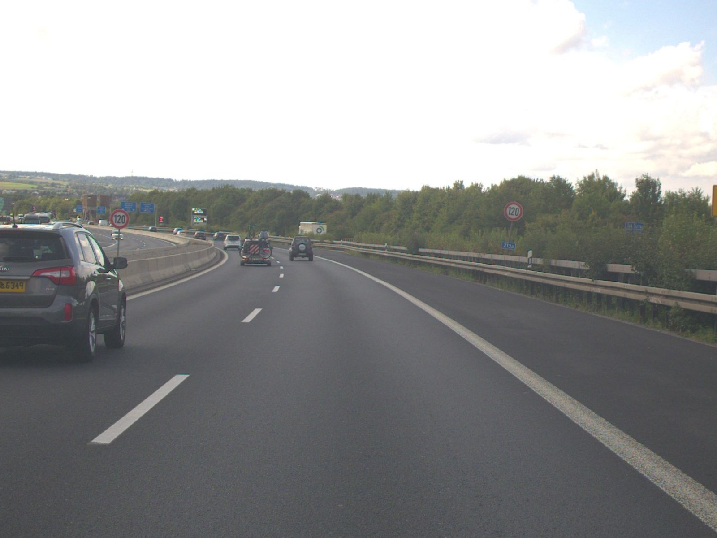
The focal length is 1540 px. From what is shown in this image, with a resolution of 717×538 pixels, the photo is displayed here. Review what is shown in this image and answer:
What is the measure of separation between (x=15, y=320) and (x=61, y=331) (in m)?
0.53

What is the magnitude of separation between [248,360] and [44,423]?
22.6 ft

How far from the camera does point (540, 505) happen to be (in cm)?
905

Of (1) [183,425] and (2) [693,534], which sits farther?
(1) [183,425]

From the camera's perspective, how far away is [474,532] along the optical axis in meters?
8.22

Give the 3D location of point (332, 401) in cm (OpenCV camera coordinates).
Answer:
(-25, 126, 1472)

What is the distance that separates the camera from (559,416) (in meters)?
13.7

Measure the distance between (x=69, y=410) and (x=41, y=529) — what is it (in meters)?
5.85

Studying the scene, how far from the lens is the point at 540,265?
5094 centimetres

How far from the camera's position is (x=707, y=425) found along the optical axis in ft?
42.9

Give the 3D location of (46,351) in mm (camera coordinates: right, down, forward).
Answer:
(-3510, 919, 17315)

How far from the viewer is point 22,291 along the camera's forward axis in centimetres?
1670

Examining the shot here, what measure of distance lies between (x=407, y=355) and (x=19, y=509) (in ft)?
40.7

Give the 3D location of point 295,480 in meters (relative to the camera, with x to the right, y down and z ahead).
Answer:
(-0.41, 1.37, 10.03)

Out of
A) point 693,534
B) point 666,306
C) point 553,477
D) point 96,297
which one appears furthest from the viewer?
point 666,306

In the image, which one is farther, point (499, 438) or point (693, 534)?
point (499, 438)

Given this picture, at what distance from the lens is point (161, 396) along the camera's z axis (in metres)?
15.2

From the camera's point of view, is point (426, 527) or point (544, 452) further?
point (544, 452)

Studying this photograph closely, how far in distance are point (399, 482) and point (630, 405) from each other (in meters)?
5.55

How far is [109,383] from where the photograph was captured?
16.3 meters

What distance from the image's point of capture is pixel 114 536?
802cm

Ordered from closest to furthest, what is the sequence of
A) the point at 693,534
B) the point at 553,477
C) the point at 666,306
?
the point at 693,534
the point at 553,477
the point at 666,306

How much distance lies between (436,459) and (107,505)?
9.40 ft
